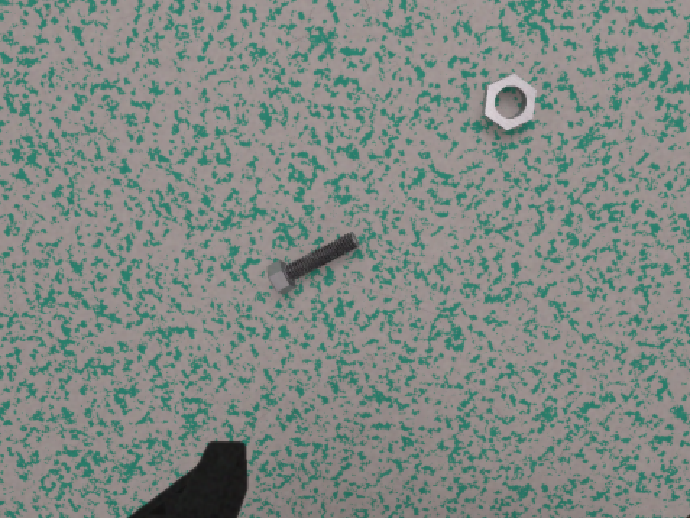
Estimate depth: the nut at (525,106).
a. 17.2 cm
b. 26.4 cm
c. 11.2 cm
b.

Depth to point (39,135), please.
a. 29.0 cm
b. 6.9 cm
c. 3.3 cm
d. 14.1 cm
a.

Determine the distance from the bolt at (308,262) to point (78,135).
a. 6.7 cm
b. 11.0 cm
b.

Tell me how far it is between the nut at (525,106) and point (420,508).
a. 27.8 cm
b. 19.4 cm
b.

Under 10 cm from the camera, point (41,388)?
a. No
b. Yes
a.

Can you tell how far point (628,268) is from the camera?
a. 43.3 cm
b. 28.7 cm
b.

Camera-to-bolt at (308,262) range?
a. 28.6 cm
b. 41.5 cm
a.

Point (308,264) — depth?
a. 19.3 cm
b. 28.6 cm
b.

